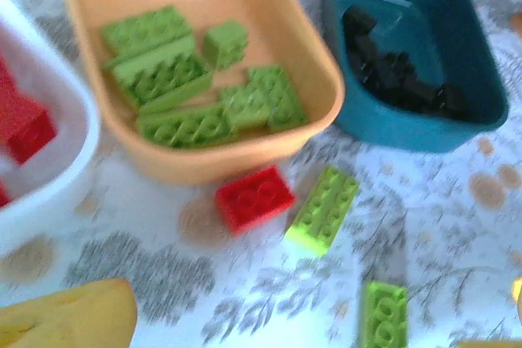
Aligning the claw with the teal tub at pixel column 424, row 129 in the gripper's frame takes 8.3 cm right and 4.6 cm down.
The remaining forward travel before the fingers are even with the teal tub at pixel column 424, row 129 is 21.9 cm.
